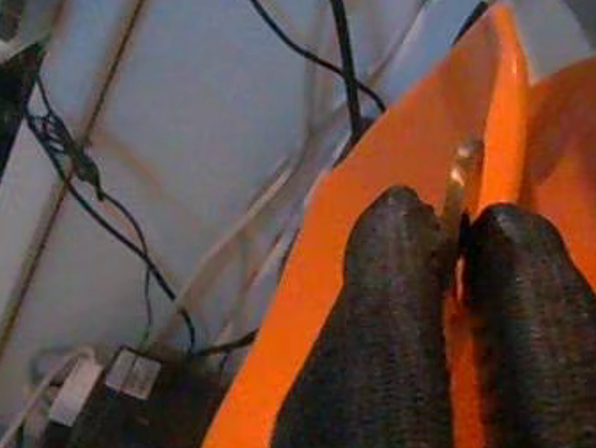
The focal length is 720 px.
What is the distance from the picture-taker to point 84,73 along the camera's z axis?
1.596 ft

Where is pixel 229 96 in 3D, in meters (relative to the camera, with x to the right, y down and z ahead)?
(-0.045, -0.085, 0.482)

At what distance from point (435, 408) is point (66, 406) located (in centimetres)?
55.8

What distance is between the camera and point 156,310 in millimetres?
601

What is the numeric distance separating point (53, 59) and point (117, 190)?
106mm

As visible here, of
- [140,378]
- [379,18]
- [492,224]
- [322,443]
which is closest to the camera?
[322,443]

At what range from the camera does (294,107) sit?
479mm

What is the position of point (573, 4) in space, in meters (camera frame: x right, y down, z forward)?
(0.124, -0.099, 0.304)

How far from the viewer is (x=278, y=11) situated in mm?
442

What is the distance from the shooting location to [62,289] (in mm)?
611

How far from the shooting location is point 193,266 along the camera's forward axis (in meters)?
0.571

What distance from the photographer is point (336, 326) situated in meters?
0.073

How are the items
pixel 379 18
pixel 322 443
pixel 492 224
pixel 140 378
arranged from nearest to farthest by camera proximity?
pixel 322 443 < pixel 492 224 < pixel 379 18 < pixel 140 378

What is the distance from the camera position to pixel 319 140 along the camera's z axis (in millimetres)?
488

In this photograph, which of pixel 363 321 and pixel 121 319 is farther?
pixel 121 319

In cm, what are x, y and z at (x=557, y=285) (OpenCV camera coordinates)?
(2.7, 0.7, 7.2)

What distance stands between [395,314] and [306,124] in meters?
0.421

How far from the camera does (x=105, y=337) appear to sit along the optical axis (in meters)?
0.631

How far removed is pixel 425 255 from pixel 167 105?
432 millimetres

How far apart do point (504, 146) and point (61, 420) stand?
20.82 inches

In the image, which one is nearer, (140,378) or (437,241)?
(437,241)

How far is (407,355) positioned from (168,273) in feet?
1.730

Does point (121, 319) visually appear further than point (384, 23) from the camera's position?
Yes
